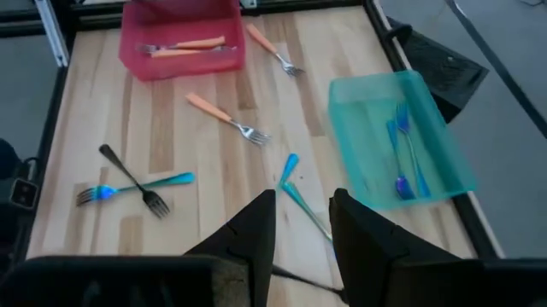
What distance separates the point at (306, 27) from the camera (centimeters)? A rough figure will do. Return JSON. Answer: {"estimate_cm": 69}
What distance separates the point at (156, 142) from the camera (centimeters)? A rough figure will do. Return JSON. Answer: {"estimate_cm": 53}
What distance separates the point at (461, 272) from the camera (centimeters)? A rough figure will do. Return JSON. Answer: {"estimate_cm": 4}
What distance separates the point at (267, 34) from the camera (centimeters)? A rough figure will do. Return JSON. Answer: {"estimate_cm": 68}
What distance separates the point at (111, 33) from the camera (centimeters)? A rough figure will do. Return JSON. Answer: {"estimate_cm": 67}
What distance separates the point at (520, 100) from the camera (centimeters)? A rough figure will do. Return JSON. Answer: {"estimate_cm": 163}
